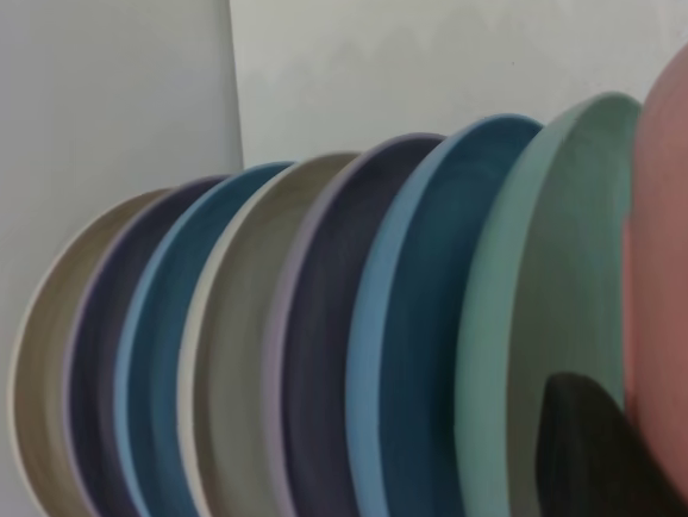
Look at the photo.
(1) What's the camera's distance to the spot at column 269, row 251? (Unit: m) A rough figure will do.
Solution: 0.28
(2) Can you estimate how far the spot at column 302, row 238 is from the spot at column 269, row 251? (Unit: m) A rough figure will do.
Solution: 0.04
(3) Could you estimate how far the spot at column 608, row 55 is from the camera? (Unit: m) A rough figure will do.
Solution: 0.36
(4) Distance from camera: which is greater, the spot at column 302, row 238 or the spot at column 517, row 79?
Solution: spot at column 517, row 79
